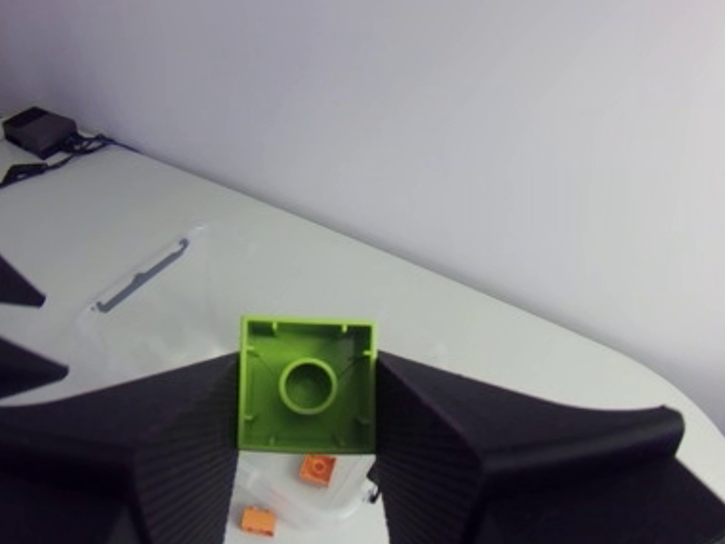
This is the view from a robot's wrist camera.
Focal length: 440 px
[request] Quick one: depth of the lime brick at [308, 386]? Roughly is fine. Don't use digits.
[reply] one hundred millimetres
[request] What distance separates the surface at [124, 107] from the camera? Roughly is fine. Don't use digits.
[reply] seven hundred eighty-five millimetres
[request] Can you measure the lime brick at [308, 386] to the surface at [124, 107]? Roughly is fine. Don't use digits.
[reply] nine hundred twenty-six millimetres
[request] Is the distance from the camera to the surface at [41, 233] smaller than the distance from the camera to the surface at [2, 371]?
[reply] no
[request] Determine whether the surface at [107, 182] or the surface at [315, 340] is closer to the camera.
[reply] the surface at [315, 340]
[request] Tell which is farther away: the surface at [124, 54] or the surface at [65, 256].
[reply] the surface at [124, 54]
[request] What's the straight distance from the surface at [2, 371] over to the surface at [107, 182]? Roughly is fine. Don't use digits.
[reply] six hundred ninety millimetres
